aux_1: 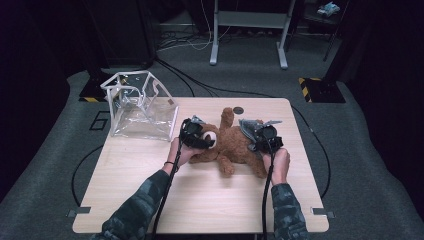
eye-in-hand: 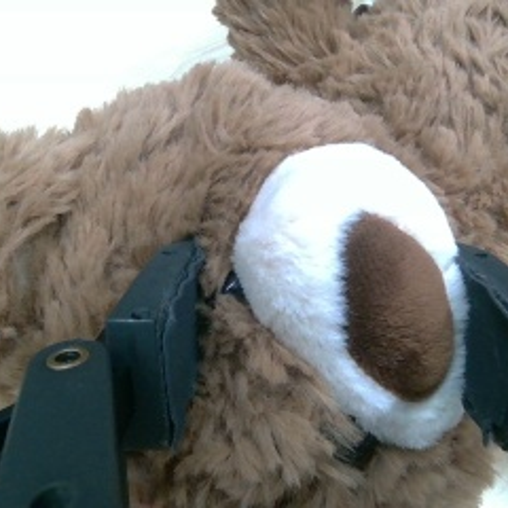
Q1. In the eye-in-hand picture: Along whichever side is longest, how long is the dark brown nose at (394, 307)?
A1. 3.2 cm

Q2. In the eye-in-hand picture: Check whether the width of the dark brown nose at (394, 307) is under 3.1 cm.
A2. yep

